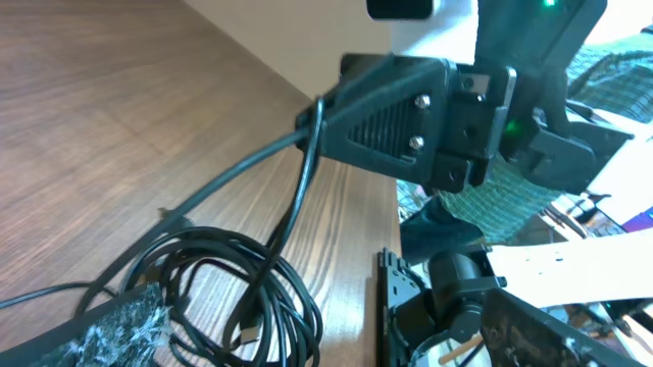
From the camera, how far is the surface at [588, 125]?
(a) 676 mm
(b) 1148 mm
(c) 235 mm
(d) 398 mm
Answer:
c
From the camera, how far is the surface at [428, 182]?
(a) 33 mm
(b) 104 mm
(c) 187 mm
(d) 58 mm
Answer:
c
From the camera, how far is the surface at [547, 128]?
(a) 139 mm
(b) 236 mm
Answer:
b
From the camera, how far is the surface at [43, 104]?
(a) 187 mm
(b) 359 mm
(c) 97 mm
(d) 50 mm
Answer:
b
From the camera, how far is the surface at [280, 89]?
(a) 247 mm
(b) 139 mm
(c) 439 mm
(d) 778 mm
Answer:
d
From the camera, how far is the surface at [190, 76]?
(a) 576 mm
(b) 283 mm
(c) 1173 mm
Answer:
a
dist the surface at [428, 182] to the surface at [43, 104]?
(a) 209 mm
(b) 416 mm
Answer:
b
